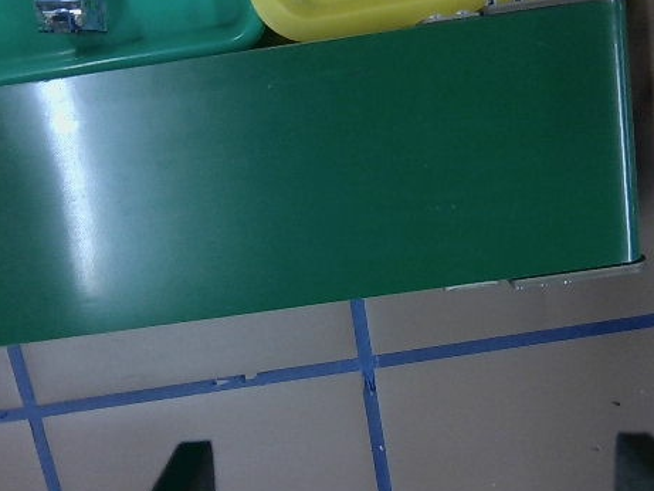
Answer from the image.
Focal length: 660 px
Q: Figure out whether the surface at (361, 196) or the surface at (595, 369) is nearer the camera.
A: the surface at (361, 196)
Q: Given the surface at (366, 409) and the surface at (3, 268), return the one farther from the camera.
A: the surface at (366, 409)
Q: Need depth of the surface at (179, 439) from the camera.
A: 0.503 metres
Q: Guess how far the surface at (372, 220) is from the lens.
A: 0.378 metres
